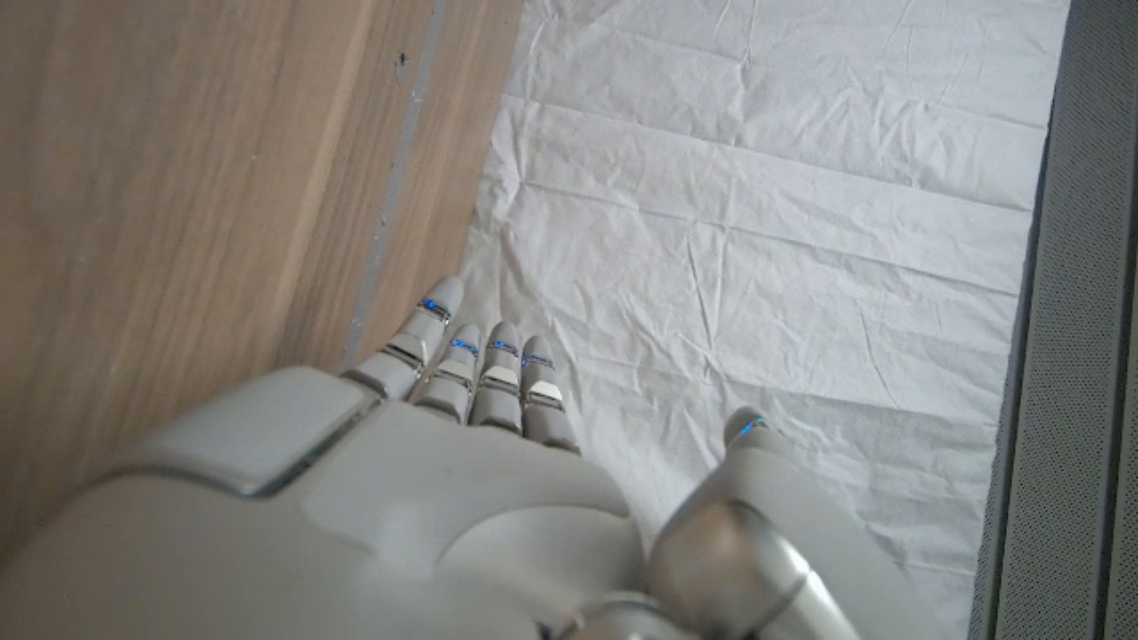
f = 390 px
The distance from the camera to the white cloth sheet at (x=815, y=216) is 57.1cm.
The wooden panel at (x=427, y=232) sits 35.3cm from the camera.
